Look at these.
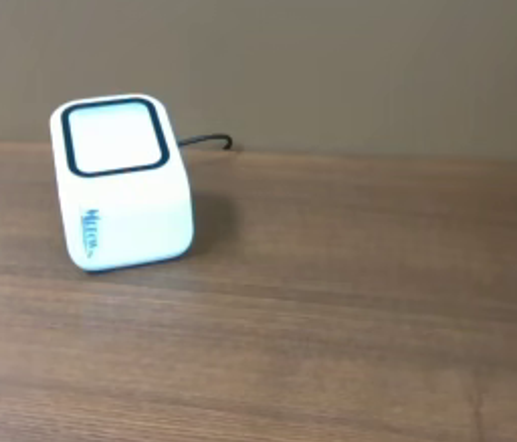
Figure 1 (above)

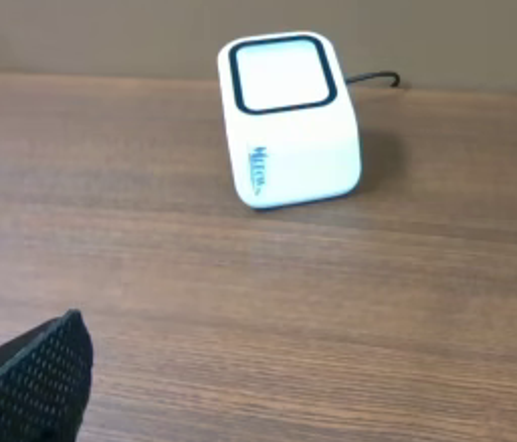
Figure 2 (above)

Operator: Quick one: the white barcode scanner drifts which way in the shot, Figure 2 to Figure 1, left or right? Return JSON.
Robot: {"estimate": "left"}
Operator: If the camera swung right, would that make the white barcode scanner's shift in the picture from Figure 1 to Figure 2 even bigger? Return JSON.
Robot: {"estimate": "no"}
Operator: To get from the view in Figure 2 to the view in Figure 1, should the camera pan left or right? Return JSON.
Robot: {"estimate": "right"}
